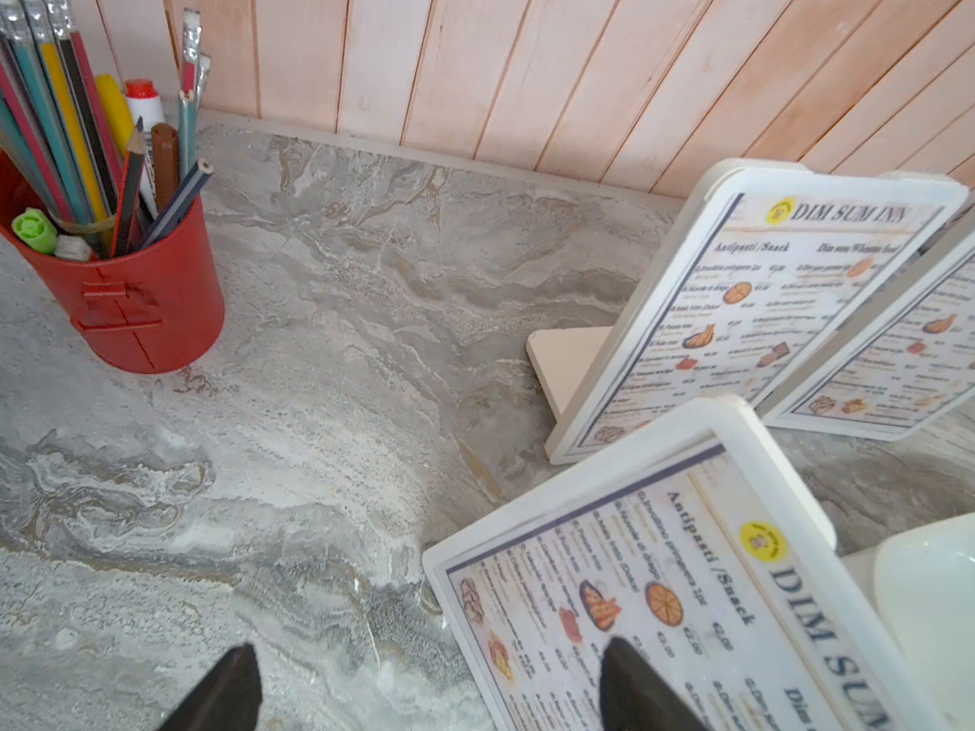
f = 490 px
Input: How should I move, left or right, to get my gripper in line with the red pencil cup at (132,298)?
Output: Left
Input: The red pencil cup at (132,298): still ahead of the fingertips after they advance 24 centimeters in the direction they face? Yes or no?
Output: No
